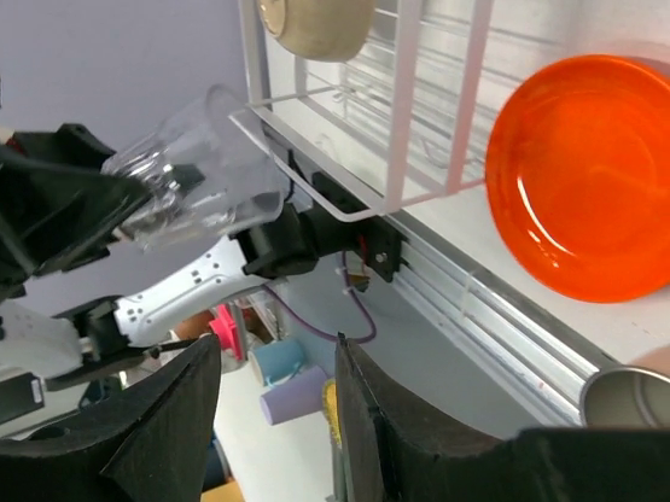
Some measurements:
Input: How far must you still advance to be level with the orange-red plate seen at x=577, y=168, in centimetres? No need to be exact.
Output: 17 centimetres
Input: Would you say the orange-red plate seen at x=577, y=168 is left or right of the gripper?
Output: right
